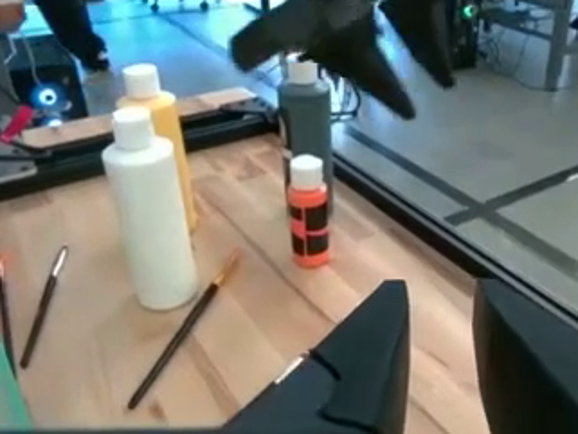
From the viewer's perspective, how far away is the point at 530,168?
7.947 feet

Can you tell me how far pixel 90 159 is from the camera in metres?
0.715

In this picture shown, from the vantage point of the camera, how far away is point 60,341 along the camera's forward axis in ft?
1.591

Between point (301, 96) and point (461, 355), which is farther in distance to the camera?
point (301, 96)

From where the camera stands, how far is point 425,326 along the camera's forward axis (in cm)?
45.9

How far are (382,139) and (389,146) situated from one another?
0.319ft

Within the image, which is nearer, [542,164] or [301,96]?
[301,96]

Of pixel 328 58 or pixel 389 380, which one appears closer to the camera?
pixel 389 380

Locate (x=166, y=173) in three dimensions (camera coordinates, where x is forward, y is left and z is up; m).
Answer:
(0.451, 0.087, 0.032)

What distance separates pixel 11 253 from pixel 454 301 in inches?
16.16

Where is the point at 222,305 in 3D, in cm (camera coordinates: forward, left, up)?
(50.5, 5.2, -7.3)

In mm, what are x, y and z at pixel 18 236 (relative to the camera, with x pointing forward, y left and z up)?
(620, 256, -19)

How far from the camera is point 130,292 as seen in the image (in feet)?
1.740

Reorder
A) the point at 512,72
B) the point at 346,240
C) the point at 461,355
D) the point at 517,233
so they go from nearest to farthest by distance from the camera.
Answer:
the point at 461,355 → the point at 346,240 → the point at 517,233 → the point at 512,72

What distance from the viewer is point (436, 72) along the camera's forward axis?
384 millimetres

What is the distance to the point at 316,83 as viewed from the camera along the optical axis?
1.798 feet

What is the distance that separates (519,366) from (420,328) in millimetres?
393

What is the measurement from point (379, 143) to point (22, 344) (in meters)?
2.381

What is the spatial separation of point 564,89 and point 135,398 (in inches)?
132.14

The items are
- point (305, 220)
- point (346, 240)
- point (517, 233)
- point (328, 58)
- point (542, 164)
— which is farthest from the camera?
point (542, 164)

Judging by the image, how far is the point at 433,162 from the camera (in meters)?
2.519

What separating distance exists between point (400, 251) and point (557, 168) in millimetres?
2152

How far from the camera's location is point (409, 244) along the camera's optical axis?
559 millimetres
